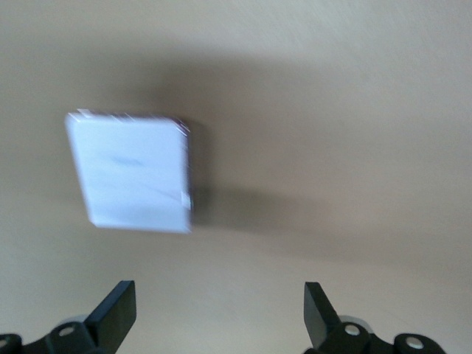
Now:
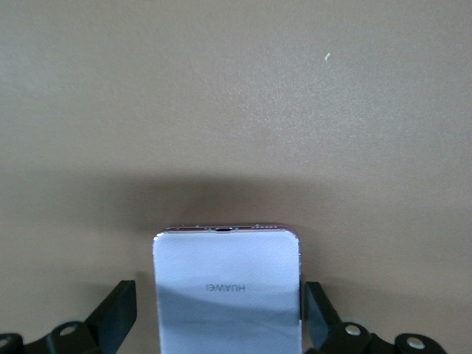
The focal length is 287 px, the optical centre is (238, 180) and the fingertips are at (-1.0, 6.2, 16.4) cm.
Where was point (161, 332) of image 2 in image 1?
[85, 189]
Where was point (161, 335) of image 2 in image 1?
[87, 192]
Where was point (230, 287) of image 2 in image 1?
[131, 162]
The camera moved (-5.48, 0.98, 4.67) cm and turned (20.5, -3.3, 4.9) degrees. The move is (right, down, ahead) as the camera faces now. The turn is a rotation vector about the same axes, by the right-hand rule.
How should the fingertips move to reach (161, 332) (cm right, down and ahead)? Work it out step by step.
Match in image 1: (85, 189)
Lens distortion: small
With the camera's turn undone = (85, 189) rotated by (-20.5, 3.3, -4.9) degrees = (99, 309)
Disparity in x = 99 - 161 = -62 px
Pixels from centre = 99 - 238 = -139 px
Depth = (focal length * move right - pixels from centre * move ahead) / disparity = (287 * (-5.48) - (-139) * 4.67) / (-62) = (-1572.76 - (-649.13)) / (-62) = -923.63 / (-62) = 14.9 cm
Right of the camera = (x - centre x) * depth / focal length = (161 - 238) * 14.9 / 287 = -4.0 cm
Down from the camera = (y - centre y) * depth / focal length = (332 - 180) * 14.9 / 287 = 7.9 cm
Offset = (right, down, depth) - fingertips = (-4.0, 7.9, 14.9) - (-1.0, 6.2, 16.4) = (-3.0, 1.7, -1.5) cm
Between the fingers? maybe
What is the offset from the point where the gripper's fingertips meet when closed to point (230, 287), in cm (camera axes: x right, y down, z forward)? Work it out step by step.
Match in image 1: (131, 162)
Lens distortion: small
With the camera's turn undone = (131, 162) rotated by (-20.5, 3.3, -4.9) degrees = (148, 275)
Disparity in x = 148 - 230 = -82 px
Pixels from centre = 148 - 238 = -90 px
Depth = (focal length * move right - pixels from centre * move ahead) / disparity = (287 * (-5.48) - (-90) * 4.67) / (-82) = (-1572.76 - (-420.3)) / (-82) = -1152.46 / (-82) = 14.1 cm
Right of the camera = (x - centre x) * depth / focal length = (230 - 238) * 14.1 / 287 = -0.4 cm
Down from the camera = (y - centre y) * depth / focal length = (287 - 180) * 14.1 / 287 = 5.3 cm
Offset = (right, down, depth) - fingertips = (-0.4, 5.3, 14.1) - (-1.0, 6.2, 16.4) = (0.6, -0.9, -2.3) cm
Between the fingers? maybe
